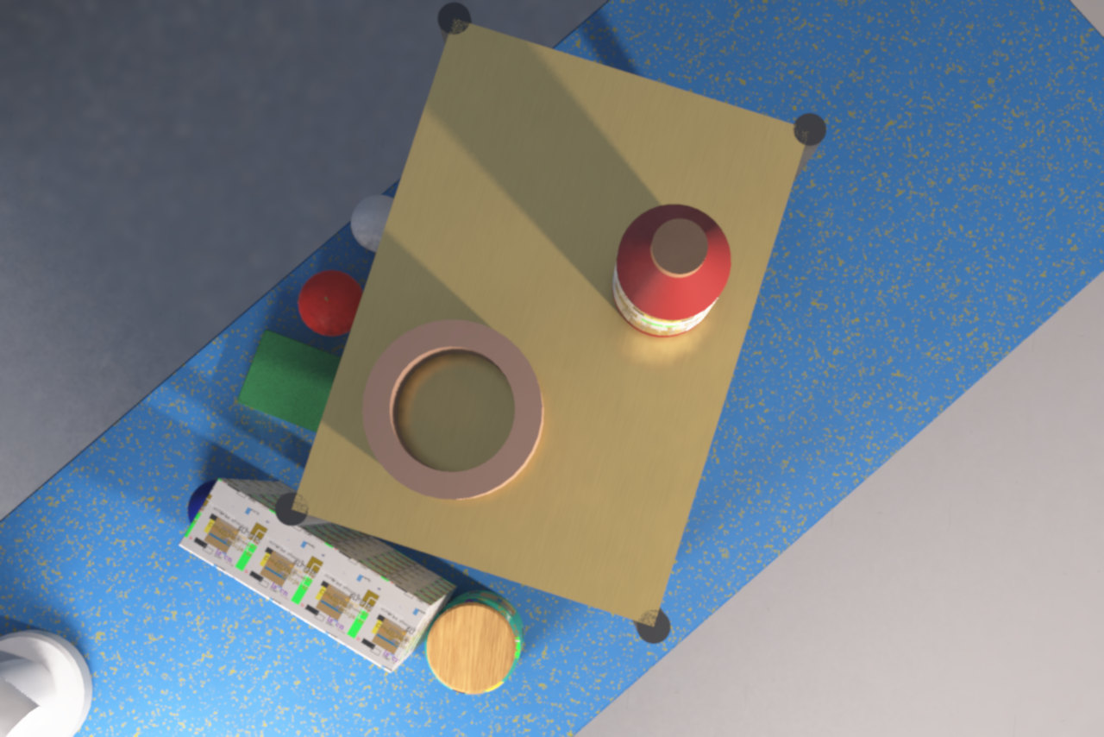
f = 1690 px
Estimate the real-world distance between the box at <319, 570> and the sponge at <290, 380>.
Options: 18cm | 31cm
31cm
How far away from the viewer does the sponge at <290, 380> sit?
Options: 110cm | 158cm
158cm
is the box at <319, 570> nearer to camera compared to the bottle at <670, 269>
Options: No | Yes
No
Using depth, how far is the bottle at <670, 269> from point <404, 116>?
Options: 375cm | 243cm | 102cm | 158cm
158cm
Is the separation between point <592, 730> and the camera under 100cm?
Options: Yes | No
No
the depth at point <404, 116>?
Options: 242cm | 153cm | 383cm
242cm
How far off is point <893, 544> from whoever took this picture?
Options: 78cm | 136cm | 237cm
237cm
